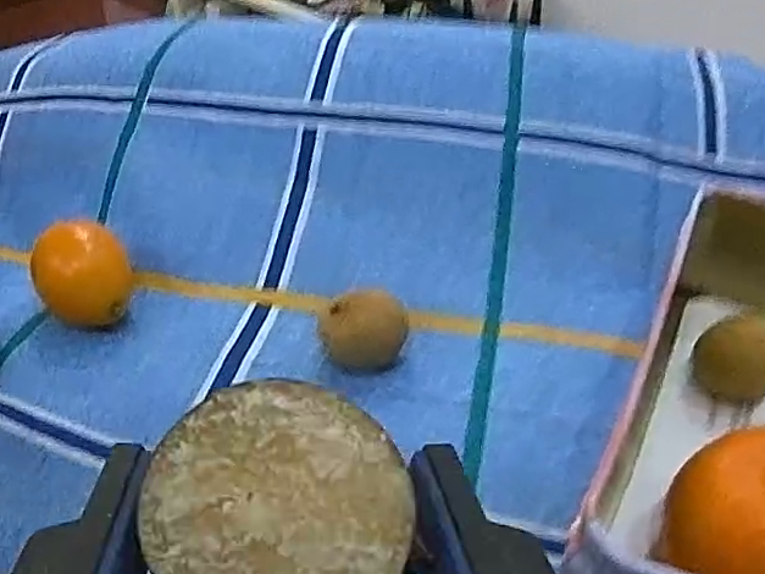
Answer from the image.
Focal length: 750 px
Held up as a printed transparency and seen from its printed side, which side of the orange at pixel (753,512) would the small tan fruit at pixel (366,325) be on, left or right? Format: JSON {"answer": "left"}
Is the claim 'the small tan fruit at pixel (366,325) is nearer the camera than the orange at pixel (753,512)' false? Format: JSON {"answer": "yes"}
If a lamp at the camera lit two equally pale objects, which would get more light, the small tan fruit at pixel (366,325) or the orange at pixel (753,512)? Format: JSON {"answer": "the orange"}
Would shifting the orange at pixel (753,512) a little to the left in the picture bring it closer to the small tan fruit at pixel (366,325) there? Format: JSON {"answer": "yes"}
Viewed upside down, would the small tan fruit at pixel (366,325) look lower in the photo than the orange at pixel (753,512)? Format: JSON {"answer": "yes"}
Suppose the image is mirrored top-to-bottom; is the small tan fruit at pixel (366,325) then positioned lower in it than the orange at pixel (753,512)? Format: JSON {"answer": "yes"}
